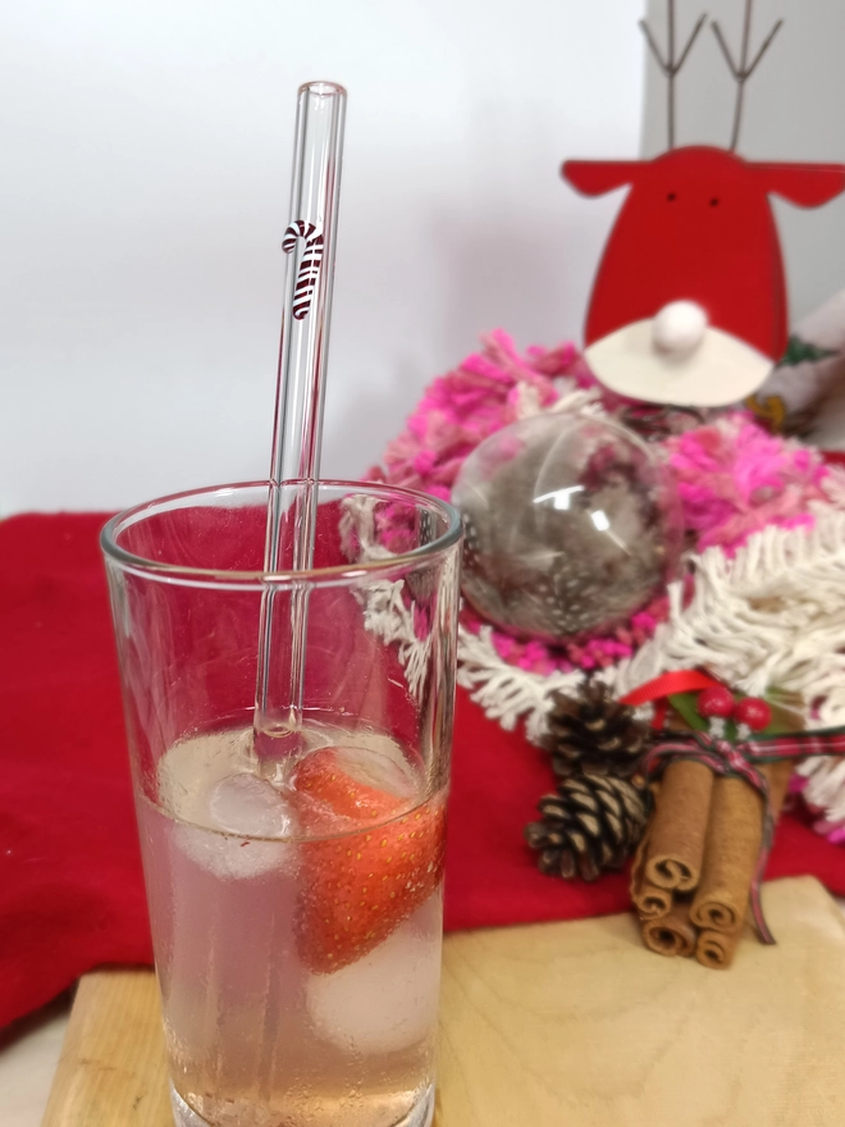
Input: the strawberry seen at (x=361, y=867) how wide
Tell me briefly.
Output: Around 0.030 metres across.
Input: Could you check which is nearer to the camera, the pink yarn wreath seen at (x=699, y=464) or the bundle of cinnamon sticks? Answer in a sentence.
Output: The bundle of cinnamon sticks is closer to the camera.
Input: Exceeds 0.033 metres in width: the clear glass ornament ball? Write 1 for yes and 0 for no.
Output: 1
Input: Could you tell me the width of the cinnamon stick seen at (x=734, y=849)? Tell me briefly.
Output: Somewhere near 0.015 metres.
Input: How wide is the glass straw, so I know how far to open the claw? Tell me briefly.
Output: The glass straw: about 0.009 metres.
